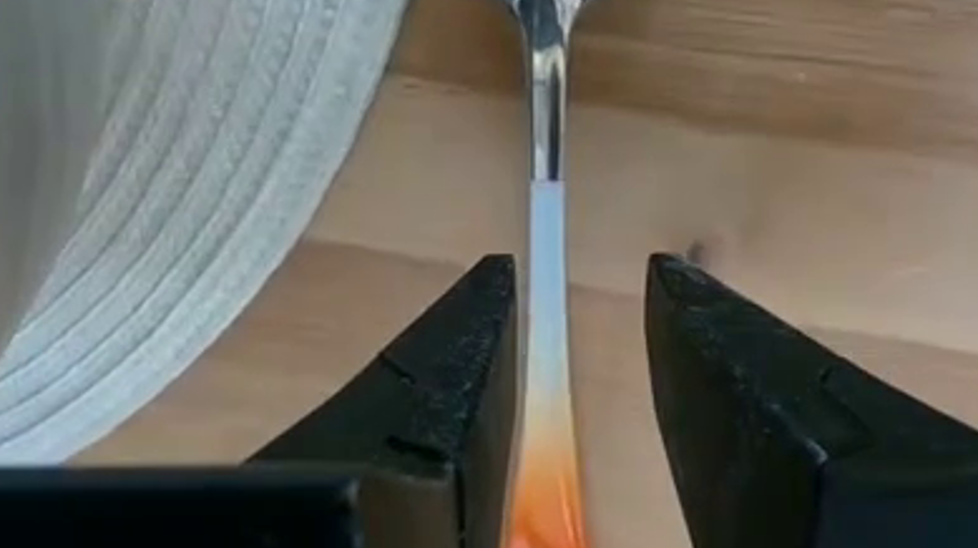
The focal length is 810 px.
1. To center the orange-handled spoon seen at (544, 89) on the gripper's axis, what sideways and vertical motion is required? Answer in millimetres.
10 left, 25 up
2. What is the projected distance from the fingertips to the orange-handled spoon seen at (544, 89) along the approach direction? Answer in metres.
0.016
